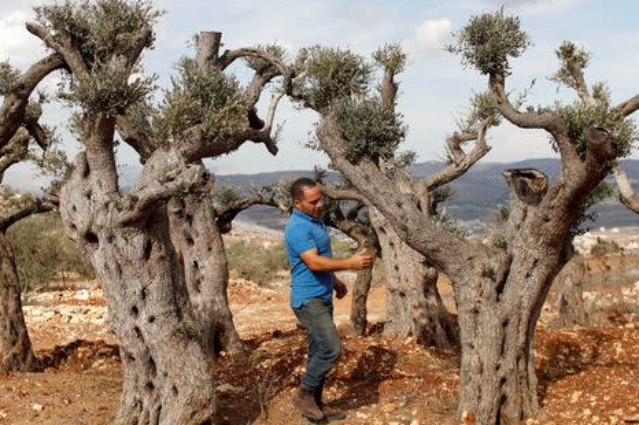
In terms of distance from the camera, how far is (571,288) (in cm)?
1455

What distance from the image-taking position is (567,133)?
6775 mm

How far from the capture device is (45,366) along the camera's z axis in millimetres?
10827

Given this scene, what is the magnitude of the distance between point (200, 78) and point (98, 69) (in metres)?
0.99

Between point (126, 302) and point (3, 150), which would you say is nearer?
point (126, 302)

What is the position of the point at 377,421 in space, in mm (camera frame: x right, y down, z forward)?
(553, 1981, 7468)

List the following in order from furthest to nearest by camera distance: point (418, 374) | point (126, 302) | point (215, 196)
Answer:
point (215, 196) > point (418, 374) > point (126, 302)

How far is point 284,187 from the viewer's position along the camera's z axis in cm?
1359

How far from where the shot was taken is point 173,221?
11563mm

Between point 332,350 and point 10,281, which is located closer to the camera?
point 332,350

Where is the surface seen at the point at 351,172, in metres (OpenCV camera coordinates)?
(0.34, -0.42, 8.21)

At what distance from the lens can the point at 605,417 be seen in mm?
7082

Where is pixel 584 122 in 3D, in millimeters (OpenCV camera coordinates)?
(2358, -798, 6967)

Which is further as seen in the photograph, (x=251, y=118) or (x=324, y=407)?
(x=251, y=118)

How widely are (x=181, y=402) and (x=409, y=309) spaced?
20.0 ft

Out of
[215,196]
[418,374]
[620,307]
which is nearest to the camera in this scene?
[418,374]

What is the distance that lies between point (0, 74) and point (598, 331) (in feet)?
32.0

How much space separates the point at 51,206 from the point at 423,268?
555cm

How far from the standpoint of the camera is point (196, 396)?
22.0 ft

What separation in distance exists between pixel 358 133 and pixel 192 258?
414 cm

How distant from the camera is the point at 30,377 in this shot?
29.8ft

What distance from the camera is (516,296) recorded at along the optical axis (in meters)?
7.15

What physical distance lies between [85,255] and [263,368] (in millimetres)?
3384
